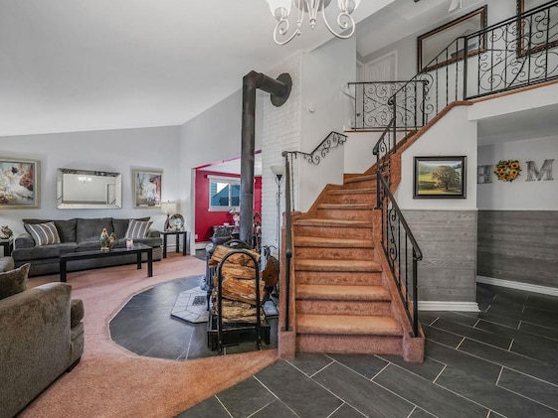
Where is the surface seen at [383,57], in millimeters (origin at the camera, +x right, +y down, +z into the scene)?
(2223, -3241, 5567)

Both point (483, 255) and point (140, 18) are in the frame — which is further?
point (483, 255)

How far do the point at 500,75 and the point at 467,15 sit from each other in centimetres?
145

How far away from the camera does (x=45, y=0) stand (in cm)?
205

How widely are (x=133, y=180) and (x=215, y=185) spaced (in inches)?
95.9

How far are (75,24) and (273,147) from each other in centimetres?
267

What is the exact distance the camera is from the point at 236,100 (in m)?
5.19

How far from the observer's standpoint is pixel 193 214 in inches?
272

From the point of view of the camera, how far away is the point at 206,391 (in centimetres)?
175

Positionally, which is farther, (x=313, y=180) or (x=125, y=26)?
(x=313, y=180)

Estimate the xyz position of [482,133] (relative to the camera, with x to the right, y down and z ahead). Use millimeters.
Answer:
(2882, -1068, 3709)

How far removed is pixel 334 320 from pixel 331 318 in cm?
5

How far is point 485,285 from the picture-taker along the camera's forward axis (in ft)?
14.2

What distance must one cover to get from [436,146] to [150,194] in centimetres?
634

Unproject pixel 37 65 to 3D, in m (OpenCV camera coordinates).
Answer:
(-2.60, -1.55, 2.77)

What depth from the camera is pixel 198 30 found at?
2.98 m

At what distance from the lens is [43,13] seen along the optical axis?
2.16m

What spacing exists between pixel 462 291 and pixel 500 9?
4.54 m

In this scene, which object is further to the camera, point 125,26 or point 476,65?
point 476,65

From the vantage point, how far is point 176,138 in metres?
7.14

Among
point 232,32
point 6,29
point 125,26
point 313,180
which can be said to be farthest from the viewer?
point 313,180

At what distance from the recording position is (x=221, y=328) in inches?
89.7

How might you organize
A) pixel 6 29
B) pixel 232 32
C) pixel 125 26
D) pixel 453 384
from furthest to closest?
pixel 232 32
pixel 125 26
pixel 6 29
pixel 453 384
